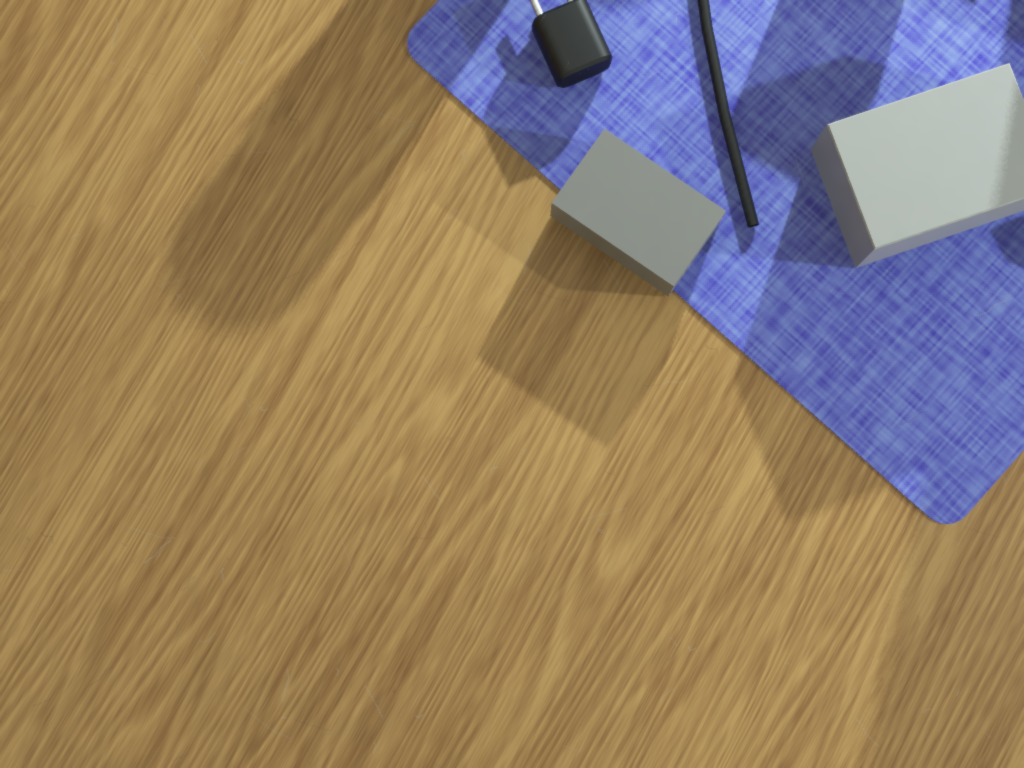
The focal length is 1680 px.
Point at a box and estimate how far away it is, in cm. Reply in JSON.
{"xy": [926, 165], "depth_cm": 87.6}
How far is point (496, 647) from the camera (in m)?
0.895
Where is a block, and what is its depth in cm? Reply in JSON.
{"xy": [636, 212], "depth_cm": 89.3}
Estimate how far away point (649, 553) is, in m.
0.901
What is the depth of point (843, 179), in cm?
88.4
